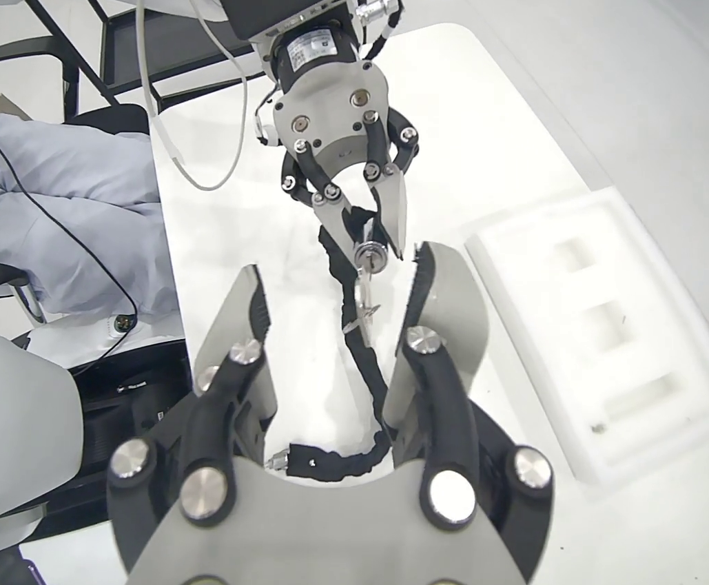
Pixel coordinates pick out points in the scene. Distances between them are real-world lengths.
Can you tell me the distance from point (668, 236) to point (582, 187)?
0.885 m

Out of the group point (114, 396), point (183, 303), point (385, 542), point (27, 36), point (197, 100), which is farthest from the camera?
point (27, 36)

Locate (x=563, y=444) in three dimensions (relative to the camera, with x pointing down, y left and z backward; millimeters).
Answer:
(170, -233, -373)

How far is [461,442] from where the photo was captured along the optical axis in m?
0.067

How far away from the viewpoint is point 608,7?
1291 millimetres

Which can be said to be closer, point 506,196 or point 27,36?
point 506,196

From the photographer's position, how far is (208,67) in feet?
4.106

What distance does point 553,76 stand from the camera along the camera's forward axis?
46.71 inches

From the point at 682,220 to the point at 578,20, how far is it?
3.224 ft

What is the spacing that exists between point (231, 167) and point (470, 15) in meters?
1.473

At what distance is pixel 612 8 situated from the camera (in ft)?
4.224

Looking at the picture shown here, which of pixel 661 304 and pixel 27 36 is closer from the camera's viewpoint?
pixel 661 304

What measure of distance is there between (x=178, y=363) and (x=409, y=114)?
0.697m

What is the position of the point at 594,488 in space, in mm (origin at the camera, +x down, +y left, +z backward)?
(222, -271, -375)

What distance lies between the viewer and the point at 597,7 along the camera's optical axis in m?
1.290

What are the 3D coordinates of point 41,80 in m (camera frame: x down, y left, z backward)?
(-1.025, 1.527, -1.357)

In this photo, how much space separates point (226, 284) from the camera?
44.4 centimetres

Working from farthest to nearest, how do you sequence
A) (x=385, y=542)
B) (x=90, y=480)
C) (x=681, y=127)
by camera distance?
(x=681, y=127)
(x=90, y=480)
(x=385, y=542)

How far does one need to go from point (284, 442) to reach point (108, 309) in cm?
48.5

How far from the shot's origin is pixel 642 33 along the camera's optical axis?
124.5 centimetres

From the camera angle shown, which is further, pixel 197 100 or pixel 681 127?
pixel 681 127

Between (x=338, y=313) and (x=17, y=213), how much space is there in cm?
59.5

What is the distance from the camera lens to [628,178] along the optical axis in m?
1.062
